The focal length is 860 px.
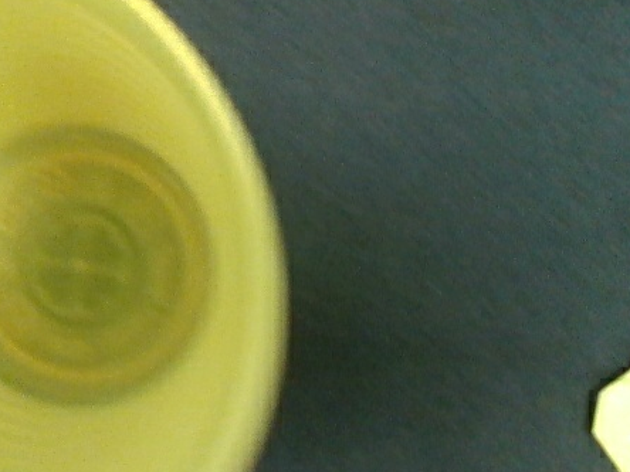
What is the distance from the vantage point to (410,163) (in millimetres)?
174

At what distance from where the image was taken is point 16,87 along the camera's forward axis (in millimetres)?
143

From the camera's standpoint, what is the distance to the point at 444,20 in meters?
0.174

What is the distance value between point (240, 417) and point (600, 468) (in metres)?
0.108

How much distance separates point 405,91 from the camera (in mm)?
174

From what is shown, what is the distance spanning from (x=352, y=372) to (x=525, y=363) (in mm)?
34

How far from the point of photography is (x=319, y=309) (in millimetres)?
172

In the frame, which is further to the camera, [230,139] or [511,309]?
[511,309]

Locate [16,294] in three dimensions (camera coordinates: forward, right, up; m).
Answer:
(0.170, -0.060, -0.012)

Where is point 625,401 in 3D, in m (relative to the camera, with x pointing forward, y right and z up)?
(0.174, 0.061, -0.033)

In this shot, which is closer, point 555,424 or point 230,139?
point 230,139

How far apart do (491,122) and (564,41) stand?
21mm

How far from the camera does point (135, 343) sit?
6.69 inches

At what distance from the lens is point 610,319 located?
174mm

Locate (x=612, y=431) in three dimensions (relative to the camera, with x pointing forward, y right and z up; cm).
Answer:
(17.4, 5.8, -3.9)

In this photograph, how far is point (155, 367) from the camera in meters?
0.168

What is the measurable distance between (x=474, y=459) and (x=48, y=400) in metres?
0.085

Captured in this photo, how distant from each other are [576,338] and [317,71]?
0.074m

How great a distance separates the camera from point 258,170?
172 mm

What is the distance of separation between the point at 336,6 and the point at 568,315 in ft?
0.251

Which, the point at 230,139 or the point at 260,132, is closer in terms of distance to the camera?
the point at 230,139
